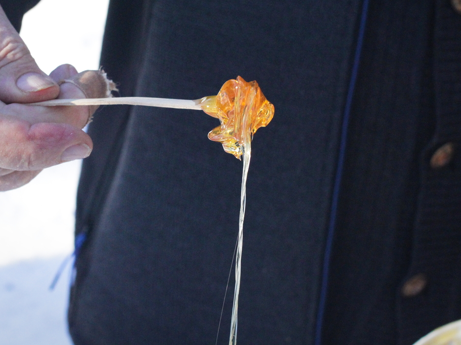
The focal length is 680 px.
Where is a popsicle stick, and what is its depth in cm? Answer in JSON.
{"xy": [126, 101], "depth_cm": 30.6}
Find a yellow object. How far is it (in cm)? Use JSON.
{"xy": [238, 113], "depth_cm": 32.3}
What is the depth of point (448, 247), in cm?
40.7
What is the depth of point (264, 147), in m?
0.414
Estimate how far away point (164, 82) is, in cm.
43.2
